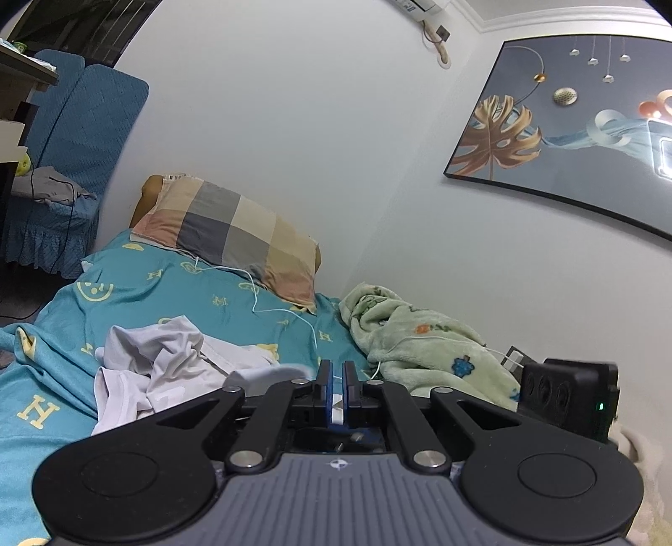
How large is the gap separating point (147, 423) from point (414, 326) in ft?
2.50

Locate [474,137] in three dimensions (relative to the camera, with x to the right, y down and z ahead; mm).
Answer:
(628, -723, 1225)

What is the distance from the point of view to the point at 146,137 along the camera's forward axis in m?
1.01

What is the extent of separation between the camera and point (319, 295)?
128.3 centimetres

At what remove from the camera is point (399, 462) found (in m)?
0.06

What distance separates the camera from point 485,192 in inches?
44.79

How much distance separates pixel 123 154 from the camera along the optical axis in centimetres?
99.5

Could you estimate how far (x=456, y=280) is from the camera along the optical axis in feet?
3.76

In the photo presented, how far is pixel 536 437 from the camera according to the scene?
2.37 inches

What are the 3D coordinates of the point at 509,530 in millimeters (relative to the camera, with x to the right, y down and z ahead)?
(30, 42, 38)

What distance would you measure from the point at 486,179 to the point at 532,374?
1157mm

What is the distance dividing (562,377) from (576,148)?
1.12m

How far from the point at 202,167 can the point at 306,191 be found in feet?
1.62

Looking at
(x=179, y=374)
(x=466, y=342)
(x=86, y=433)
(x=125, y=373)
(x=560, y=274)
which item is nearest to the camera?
(x=86, y=433)

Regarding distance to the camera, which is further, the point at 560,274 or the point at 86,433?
the point at 560,274

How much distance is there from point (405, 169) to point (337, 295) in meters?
0.78

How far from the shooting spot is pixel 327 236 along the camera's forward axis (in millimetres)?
1538

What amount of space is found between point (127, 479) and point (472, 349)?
71.0 cm

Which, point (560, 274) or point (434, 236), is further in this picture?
point (434, 236)

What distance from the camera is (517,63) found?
1.07 meters

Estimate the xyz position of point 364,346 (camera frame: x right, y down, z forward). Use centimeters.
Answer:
(7.6, 15.9, 92.5)

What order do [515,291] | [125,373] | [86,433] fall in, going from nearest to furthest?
[86,433]
[125,373]
[515,291]

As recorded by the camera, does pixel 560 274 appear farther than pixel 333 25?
No
